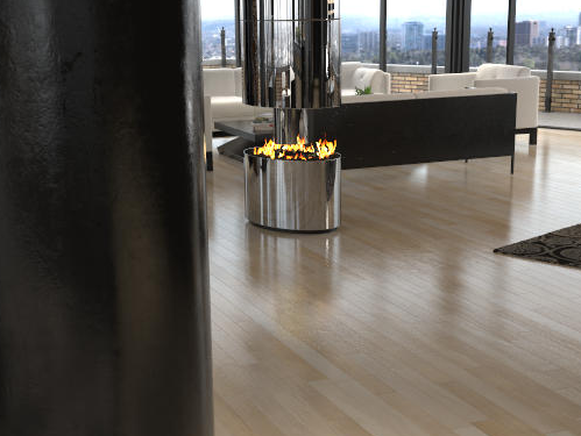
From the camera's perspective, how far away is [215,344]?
16.4ft

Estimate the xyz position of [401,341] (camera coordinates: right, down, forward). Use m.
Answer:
(0.54, 0.60, 5.02)

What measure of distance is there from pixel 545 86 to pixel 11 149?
11.6m

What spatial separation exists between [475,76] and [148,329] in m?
10.5

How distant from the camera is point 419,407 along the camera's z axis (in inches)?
165

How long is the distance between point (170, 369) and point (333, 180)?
5.10m

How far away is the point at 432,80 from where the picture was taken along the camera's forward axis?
12.0m

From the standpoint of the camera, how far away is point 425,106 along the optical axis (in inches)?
364

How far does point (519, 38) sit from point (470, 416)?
9815 millimetres

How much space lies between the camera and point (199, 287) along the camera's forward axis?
2339 millimetres

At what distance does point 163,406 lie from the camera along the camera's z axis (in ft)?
7.54

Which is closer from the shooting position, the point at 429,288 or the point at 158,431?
the point at 158,431

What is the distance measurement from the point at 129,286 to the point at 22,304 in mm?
236

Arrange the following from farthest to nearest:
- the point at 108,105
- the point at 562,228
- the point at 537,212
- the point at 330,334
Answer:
the point at 537,212 > the point at 562,228 > the point at 330,334 > the point at 108,105

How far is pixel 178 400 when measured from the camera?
7.62 ft

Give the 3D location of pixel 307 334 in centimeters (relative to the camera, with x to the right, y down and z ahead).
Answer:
(9, 58, 514)

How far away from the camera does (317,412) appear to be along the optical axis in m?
4.15

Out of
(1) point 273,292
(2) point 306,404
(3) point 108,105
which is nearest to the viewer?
(3) point 108,105

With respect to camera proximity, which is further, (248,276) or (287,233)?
(287,233)

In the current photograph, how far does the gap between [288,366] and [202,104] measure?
2.55 meters

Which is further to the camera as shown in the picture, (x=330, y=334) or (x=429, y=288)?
(x=429, y=288)

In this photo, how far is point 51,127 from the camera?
2.12 m

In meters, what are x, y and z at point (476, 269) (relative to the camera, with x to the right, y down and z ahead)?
(1.14, 0.32, 6.36)
